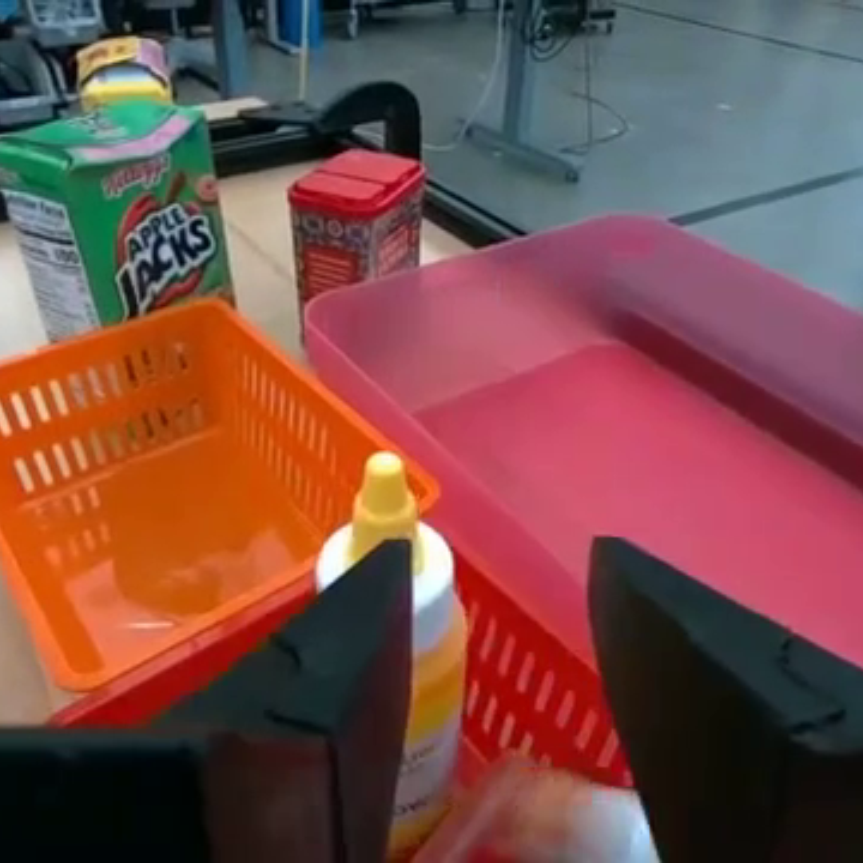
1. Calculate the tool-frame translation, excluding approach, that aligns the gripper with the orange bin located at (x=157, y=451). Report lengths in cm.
Left by 12.1 cm / down by 6.3 cm
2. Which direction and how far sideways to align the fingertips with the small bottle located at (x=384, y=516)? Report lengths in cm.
Left by 1.7 cm
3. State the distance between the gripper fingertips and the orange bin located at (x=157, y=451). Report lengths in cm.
24.4 cm
